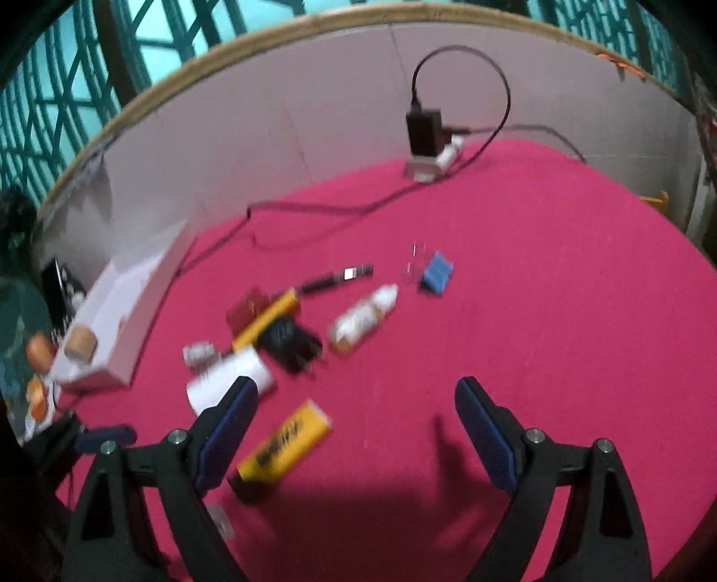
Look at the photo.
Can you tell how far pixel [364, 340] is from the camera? The camera is 19.9 cm from pixel [364, 340].
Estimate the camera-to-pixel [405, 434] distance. It's roughly 14.6 cm from the lens.
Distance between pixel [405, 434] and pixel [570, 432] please About 10.3 cm, straight-line.
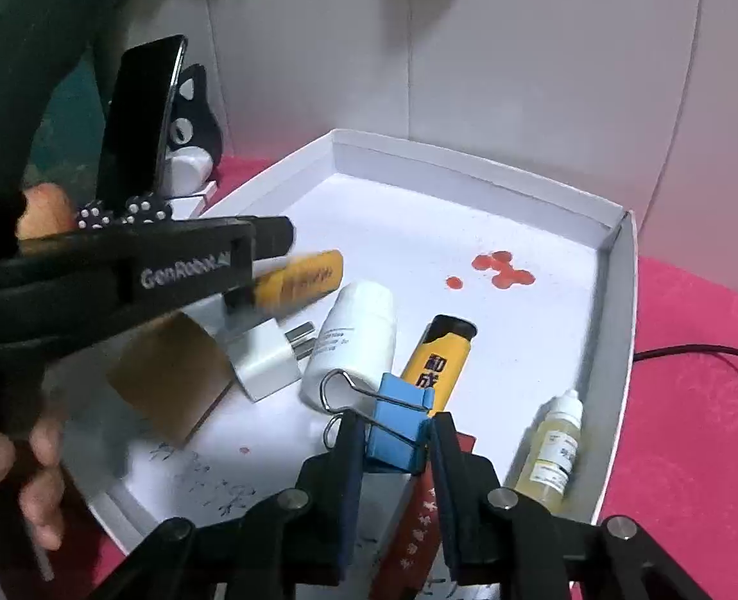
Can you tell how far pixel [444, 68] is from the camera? The camera is 24.6 cm from pixel [444, 68].
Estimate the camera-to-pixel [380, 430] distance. It's roughly 12.6 cm from the lens.
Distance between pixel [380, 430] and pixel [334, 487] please About 4.2 cm, straight-line.
